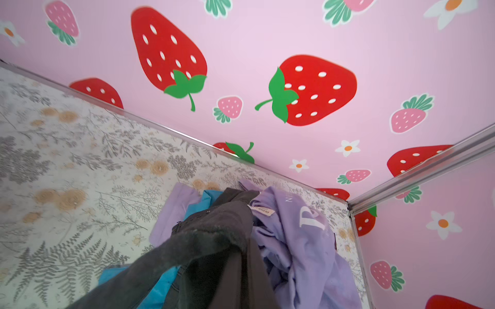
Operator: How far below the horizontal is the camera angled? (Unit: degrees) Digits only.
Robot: 47
